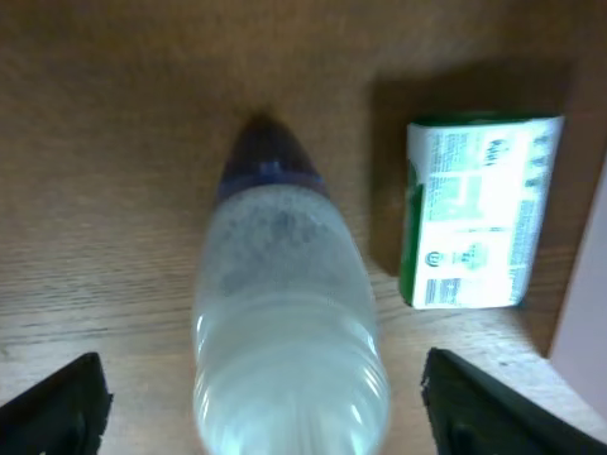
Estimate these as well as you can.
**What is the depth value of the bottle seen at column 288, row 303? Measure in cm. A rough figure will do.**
~9cm

